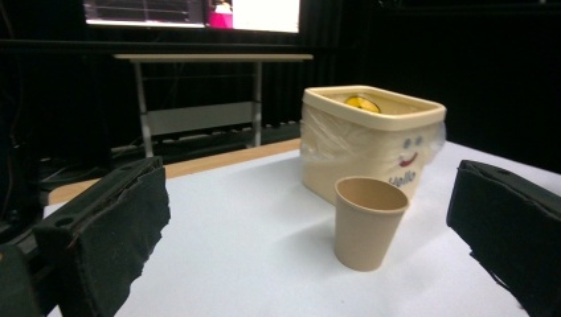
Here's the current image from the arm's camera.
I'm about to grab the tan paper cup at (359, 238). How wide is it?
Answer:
Something like 6.0 cm.
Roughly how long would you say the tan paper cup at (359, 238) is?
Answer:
9.8 cm.
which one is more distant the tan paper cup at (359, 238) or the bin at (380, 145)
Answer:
It's the bin.
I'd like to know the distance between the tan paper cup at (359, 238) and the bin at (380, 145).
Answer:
They're about 11.9 cm apart.
